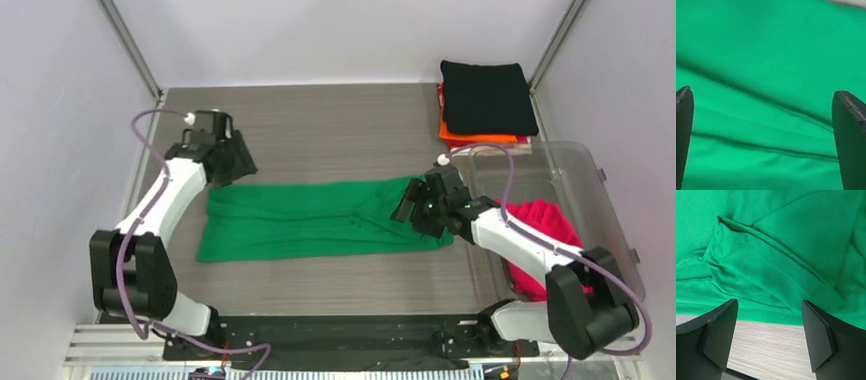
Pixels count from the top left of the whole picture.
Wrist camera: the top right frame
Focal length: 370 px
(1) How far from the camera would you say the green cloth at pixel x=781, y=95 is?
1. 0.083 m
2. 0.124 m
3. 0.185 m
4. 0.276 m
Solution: 4.
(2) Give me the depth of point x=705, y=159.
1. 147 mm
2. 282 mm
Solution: 2.
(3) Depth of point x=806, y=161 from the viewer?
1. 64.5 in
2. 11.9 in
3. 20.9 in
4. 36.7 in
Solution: 2.
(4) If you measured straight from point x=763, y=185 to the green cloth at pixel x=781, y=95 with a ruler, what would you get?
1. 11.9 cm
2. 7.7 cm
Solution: 2.
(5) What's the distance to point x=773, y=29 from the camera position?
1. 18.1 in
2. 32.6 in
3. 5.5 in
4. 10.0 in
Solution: 4.
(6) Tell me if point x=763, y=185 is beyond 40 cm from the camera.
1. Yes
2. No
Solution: 2.
